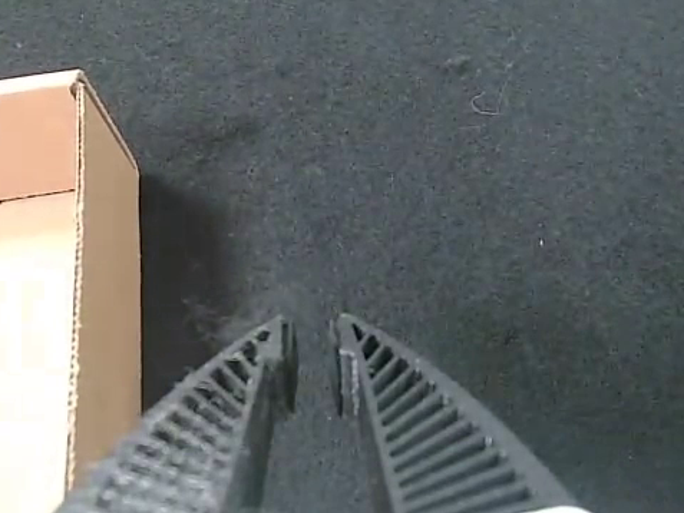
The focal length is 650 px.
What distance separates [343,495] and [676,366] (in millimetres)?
103

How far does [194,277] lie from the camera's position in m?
0.220

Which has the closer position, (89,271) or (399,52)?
(89,271)

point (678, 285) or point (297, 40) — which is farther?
point (297, 40)

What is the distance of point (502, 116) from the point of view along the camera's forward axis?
0.238 m

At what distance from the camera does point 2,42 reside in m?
0.282

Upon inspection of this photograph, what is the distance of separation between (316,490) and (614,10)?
0.700ft

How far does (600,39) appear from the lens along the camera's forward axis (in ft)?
0.822

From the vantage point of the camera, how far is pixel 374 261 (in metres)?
0.215

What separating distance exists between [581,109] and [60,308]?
0.194 meters

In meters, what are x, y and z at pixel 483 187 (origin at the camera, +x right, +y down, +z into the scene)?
(0.049, -0.024, 0.225)

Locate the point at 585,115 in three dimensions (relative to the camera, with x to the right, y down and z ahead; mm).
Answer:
(89, -51, 235)

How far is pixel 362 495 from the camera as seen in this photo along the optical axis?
18.2 cm

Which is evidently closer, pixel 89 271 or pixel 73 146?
pixel 89 271

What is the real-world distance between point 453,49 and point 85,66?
15.0 centimetres

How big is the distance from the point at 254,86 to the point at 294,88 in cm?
1.6

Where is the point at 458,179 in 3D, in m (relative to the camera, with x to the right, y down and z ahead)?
(0.041, -0.027, 0.227)

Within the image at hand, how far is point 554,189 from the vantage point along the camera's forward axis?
221 mm

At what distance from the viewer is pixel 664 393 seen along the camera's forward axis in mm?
186

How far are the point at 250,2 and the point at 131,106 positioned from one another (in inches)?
2.72

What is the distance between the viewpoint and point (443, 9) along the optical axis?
0.873 feet
